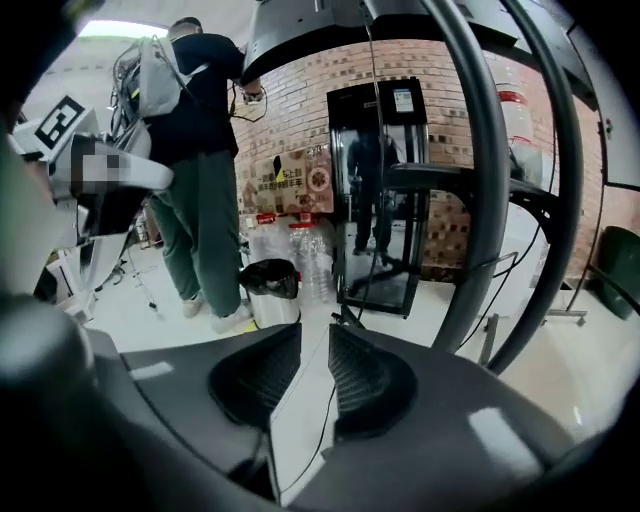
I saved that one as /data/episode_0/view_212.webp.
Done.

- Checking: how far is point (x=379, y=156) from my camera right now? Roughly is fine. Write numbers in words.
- Nineteen inches.
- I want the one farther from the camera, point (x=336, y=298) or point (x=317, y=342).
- Point (x=336, y=298).
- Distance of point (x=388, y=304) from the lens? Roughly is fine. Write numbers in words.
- Twenty-five inches.
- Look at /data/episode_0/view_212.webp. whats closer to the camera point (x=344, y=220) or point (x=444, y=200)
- Point (x=344, y=220).
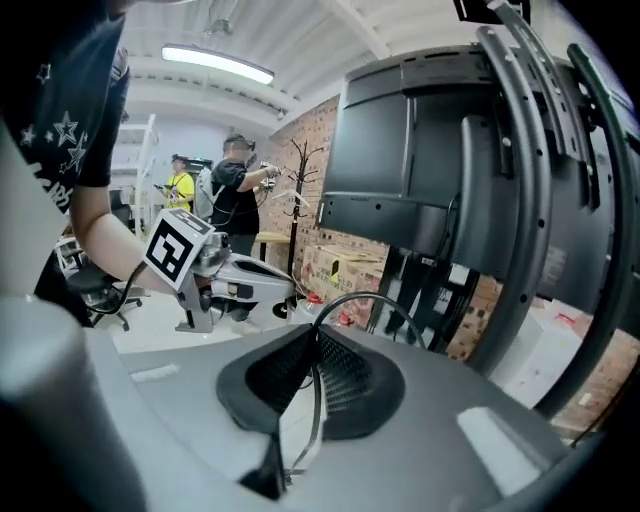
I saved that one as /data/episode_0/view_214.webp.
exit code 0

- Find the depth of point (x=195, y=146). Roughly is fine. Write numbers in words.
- One hundred thirty-three inches.
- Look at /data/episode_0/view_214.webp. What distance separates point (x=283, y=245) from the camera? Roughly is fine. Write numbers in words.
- Seventy-nine inches.
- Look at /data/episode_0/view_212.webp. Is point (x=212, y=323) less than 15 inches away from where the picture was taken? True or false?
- False.
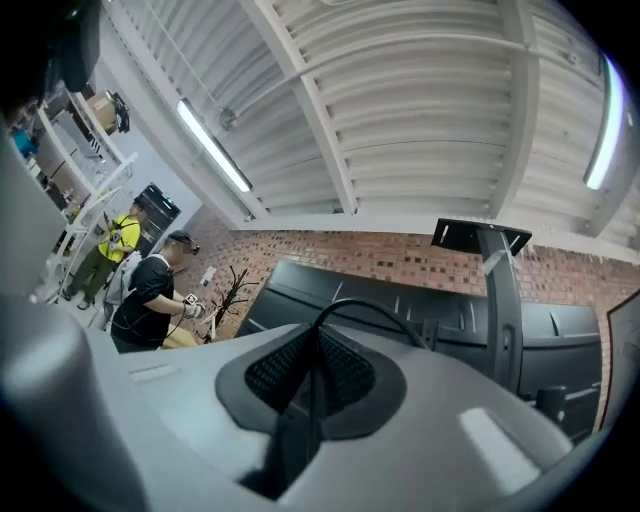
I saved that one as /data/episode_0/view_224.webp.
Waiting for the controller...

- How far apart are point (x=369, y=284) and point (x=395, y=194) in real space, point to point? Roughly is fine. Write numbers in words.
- Fifty-two inches.
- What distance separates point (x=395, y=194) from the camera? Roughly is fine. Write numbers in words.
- Fifty-four inches.
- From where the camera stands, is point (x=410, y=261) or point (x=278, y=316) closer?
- Point (x=278, y=316).
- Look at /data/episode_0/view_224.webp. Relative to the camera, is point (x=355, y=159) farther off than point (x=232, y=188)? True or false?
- False.
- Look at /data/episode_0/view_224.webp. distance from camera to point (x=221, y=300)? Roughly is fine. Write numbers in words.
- Sixty-two inches.
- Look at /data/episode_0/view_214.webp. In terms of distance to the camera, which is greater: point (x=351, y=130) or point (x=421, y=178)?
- Point (x=351, y=130).
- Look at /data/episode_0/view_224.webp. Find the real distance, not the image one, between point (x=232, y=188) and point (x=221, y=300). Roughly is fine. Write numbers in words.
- Sixty-six inches.
